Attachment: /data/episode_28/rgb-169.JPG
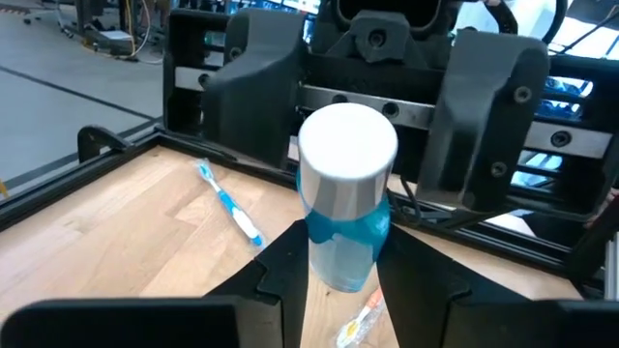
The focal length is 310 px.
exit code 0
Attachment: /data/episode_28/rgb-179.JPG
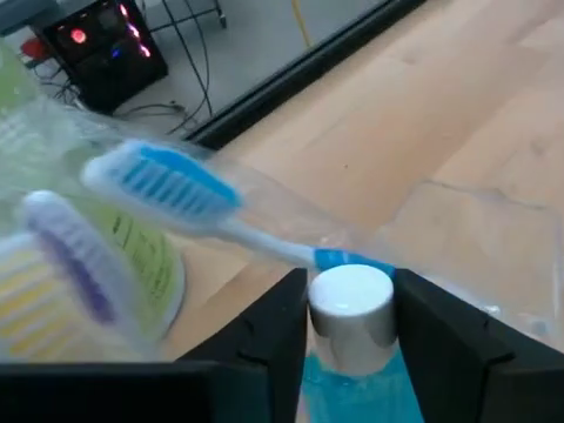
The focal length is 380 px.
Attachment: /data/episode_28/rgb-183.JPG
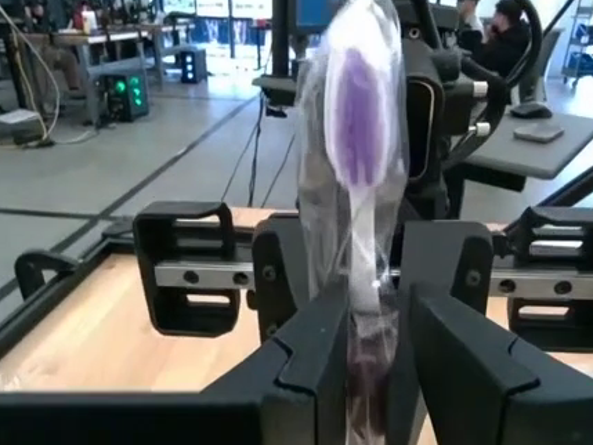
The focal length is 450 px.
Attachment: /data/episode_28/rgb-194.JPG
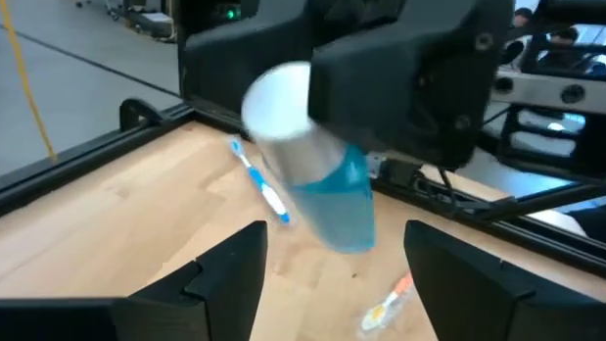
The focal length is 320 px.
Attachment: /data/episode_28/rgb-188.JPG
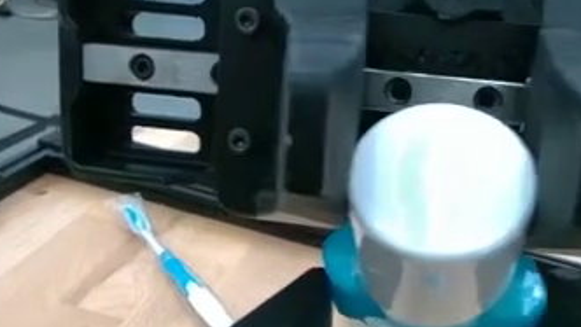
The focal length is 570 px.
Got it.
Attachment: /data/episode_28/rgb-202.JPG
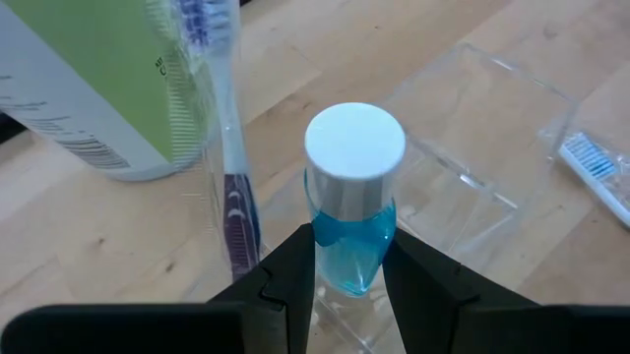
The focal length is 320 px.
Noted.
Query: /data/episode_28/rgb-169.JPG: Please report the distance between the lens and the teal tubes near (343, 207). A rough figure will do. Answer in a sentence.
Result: Judging by eye, the teal tubes near (343, 207) are 7 cm from the camera.
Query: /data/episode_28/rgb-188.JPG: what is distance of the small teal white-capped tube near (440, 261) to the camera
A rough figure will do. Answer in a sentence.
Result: From the lens, the small teal white-capped tube near (440, 261) is about 6 cm away.
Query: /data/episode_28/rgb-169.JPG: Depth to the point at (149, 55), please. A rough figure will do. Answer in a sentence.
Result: The camera's distance to the point at (149, 55) comes out to 413 cm.
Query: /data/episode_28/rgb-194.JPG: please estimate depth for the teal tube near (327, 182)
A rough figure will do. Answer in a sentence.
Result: The teal tube near (327, 182) appears at a camera distance of 8 cm.
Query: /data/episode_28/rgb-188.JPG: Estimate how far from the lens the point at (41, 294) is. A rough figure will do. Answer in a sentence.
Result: The estimated depth of the point at (41, 294) from the camera is 41 cm.
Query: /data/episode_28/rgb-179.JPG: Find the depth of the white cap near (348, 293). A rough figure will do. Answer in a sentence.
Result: The scene depth at the white cap near (348, 293) is 10 cm.
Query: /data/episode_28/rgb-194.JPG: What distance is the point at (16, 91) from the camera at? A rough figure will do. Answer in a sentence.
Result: From the lens, the point at (16, 91) is about 218 cm away.
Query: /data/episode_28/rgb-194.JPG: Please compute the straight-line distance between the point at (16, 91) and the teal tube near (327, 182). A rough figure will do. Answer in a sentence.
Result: From the point at (16, 91) to the teal tube near (327, 182) it is 293 cm.
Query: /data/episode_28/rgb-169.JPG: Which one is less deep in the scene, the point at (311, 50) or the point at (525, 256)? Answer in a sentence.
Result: Of the point at (311, 50) and the point at (525, 256), the one in front from the camera's view is the point at (311, 50).
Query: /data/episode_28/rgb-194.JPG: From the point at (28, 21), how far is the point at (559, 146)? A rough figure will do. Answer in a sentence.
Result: The estimated distance from the point at (559, 146) to the point at (28, 21) is 470 cm.
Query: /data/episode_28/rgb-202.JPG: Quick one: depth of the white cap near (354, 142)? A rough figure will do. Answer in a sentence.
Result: From the lens, the white cap near (354, 142) is about 7 cm away.
